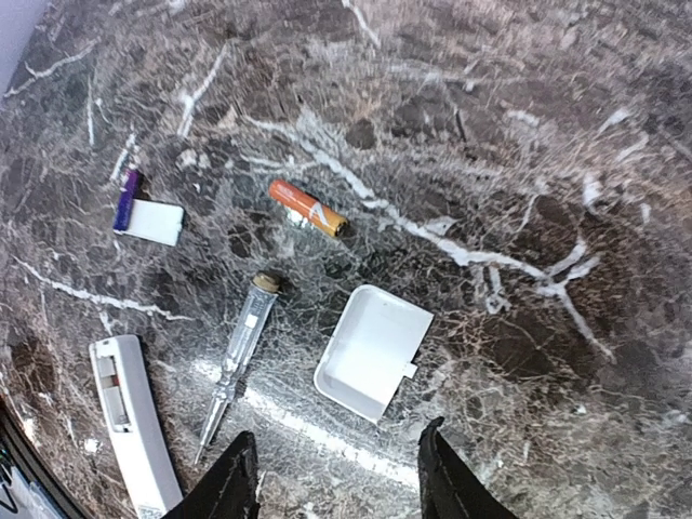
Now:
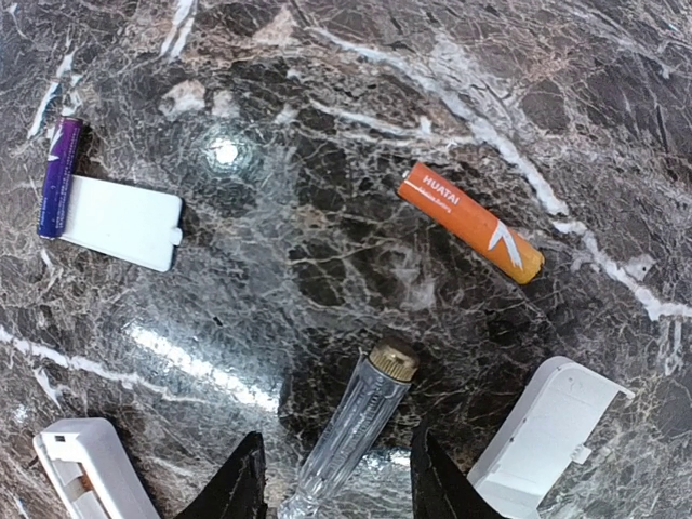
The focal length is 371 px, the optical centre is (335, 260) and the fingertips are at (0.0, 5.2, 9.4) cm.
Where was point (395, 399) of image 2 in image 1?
[267, 304]
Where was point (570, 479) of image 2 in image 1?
[410, 396]
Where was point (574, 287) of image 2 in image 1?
[382, 241]
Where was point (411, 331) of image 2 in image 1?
[282, 270]
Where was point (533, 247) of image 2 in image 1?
[344, 216]
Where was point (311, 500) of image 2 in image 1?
[229, 376]
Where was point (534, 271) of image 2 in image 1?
[336, 228]
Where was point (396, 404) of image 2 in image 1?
[268, 308]
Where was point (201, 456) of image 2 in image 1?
[181, 356]
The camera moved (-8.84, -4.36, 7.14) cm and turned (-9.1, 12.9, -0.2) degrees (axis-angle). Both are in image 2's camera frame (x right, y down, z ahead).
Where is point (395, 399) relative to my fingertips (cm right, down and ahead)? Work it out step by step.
In image 1: (267, 304)
Lens distortion: small
With the camera's turn undone = (267, 304) rotated by (9.1, -12.9, 0.2) degrees = (176, 245)
Disparity in x = 176 - 395 = -219 px
Pixels from centre = 176 - 335 = -159 px
Depth = (focal length × move right - pixels from centre × move ahead) / disparity = (371 × (-8.84) - (-159) × 7.14) / (-219) = (-3279.64 - (-1135.26)) / (-219) = -2144.38 / (-219) = 9.8 cm
Right of the camera ≈ 1.7 cm
Down from the camera ≈ 3.9 cm
From the fingertips = (right, down, depth) - fingertips = (1.7, 3.9, 9.8) - (0.0, 5.2, 9.4) = (1.7, -1.3, 0.4) cm
Between the fingers? maybe
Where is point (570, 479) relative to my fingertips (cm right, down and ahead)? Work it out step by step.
In image 1: (410, 396)
Lens distortion: too large to triangulate
Estimated depth ≈ 10.0 cm
Right of the camera ≈ 8.5 cm
Down from the camera ≈ 8.0 cm
From the fingertips = (right, down, depth) - fingertips = (8.5, 8.0, 10.0) - (0.0, 5.2, 9.4) = (8.5, 2.8, 0.6) cm
Between the fingers? no
